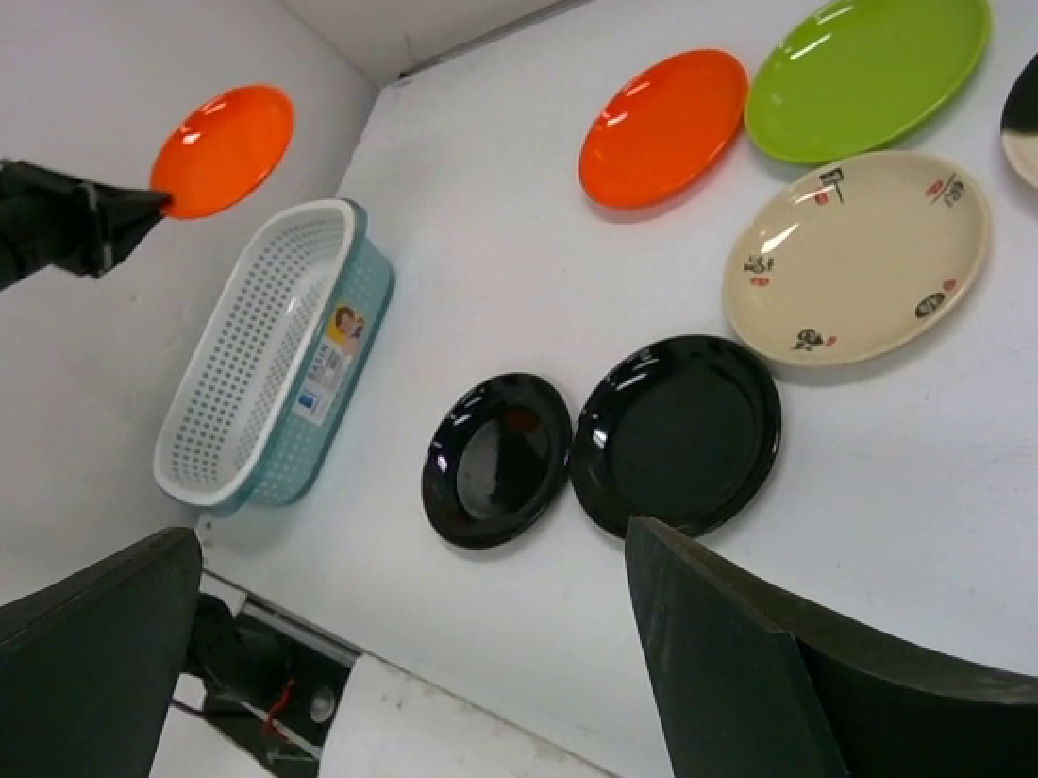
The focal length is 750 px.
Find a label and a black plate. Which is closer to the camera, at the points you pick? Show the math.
Label: pixel (340, 342), depth ≈ 75.5 cm
Black plate: pixel (680, 431), depth ≈ 49.7 cm
Compare the depths: 49.7 < 75.5
Answer: black plate
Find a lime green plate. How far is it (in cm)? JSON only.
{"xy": [889, 50], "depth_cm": 49.6}
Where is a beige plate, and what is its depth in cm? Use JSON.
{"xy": [869, 248], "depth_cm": 45.9}
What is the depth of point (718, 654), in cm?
10.1
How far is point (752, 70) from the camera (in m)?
0.580
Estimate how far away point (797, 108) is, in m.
0.527
